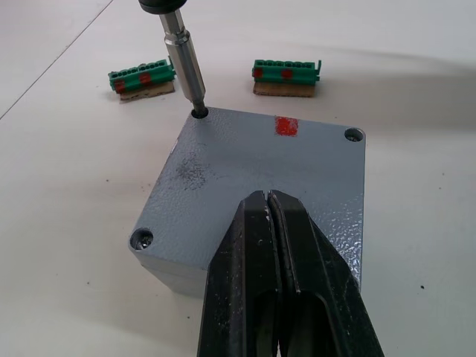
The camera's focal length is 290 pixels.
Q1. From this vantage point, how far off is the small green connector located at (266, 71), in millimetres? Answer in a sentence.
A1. The small green connector located at (266, 71) appears at a camera distance of 208 mm.

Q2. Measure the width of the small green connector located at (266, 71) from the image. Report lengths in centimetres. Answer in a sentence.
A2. For the small green connector located at (266, 71), the width is 1.5 cm.

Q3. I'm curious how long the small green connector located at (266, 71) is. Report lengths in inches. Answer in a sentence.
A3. The maximum extent of the small green connector located at (266, 71) is roughly 1.9 in.

